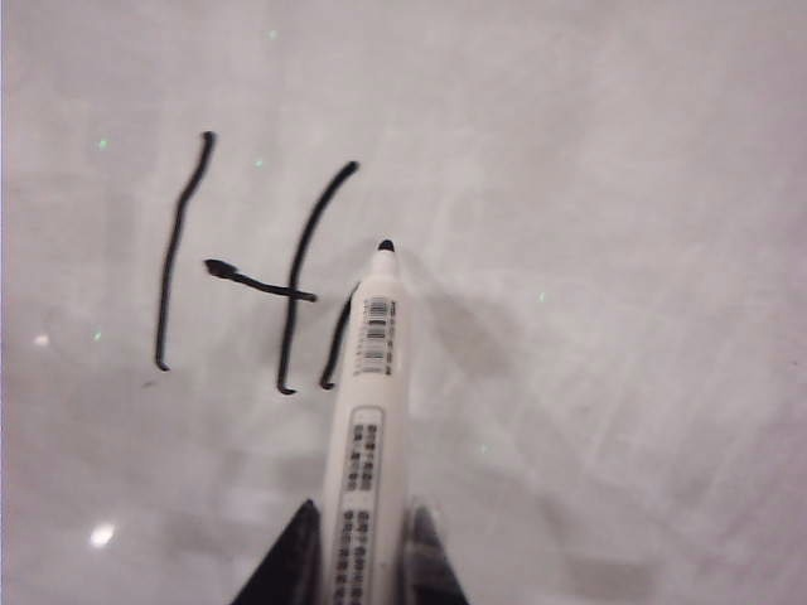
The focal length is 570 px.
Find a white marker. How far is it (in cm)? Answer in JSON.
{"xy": [366, 472], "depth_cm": 9.9}
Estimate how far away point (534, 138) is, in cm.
15.3
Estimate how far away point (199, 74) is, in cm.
16.0
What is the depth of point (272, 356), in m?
0.191
